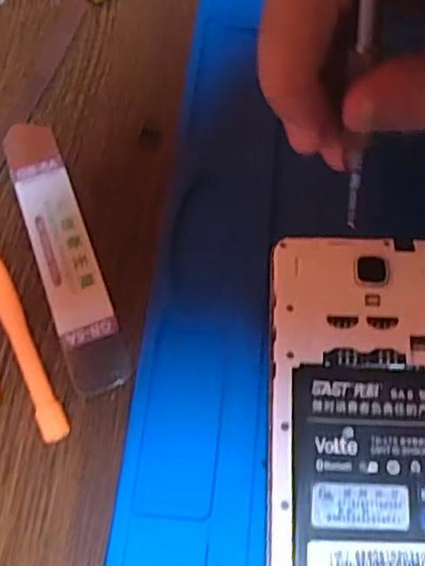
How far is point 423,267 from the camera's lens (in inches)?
8.85

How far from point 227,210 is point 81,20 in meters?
0.126

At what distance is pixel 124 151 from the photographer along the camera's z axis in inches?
10.40

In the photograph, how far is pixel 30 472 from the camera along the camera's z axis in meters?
0.219

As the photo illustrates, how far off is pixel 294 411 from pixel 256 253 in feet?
0.199

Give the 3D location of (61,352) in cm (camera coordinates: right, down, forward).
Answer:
(-5.2, 2.3, 23.2)

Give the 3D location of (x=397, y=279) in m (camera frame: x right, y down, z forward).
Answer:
(0.066, -0.001, 0.224)

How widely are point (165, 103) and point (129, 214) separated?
0.180 feet

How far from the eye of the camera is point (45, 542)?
0.689 feet

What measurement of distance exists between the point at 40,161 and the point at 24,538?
0.453 feet

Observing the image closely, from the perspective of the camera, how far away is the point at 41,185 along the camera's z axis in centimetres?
25.8

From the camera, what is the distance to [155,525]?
0.208 m

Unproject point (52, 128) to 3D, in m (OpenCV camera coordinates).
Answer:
(-0.067, -0.066, 0.271)

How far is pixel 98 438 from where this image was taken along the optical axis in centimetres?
22.1

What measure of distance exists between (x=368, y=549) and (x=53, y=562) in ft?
0.312

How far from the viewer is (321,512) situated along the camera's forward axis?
20.0cm

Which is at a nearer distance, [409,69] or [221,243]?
[409,69]

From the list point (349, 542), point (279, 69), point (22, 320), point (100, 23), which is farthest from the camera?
point (100, 23)

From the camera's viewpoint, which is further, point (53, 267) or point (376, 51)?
point (53, 267)

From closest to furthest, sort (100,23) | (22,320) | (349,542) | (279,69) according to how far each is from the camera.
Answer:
(279,69), (349,542), (22,320), (100,23)

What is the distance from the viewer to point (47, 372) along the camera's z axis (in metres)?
0.227

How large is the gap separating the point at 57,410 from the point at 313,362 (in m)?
0.086

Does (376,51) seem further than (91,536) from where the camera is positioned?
No
